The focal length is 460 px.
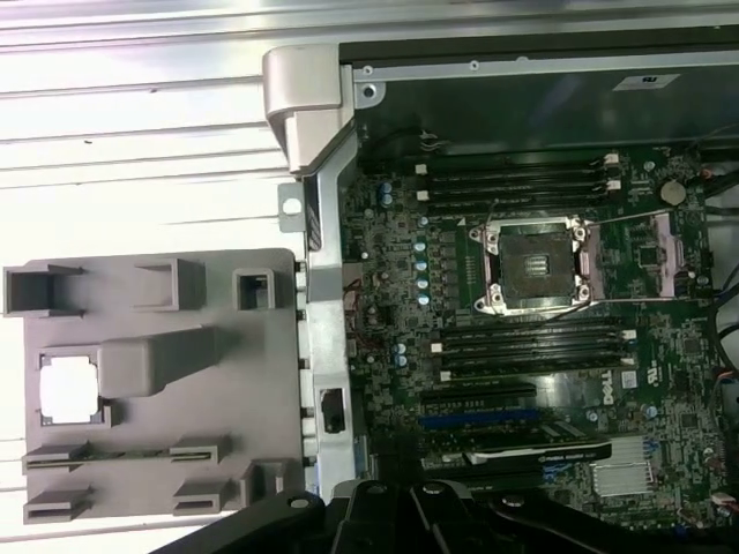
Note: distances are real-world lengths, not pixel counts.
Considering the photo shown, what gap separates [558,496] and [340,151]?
0.312 meters

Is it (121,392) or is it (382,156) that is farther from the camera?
(382,156)

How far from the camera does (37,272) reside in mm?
333

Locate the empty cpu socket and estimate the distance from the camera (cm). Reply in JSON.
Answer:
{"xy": [537, 266], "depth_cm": 35.7}

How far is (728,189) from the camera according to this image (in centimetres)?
38.4

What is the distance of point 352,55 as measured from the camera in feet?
0.689

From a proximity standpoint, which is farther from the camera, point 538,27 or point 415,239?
point 538,27

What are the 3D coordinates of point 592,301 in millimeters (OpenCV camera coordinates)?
(177, 15, 359)

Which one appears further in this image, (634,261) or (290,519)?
(634,261)

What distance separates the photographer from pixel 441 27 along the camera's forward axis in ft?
1.269

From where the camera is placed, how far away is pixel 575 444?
287 mm

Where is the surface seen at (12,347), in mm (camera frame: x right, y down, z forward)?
(-290, 53, 367)

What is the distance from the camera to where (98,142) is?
37.6 cm

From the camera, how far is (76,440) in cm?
35.9

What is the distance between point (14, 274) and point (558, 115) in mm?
398

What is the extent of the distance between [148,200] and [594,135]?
0.355 metres

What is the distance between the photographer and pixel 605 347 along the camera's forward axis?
0.354m

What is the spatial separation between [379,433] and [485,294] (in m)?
0.134
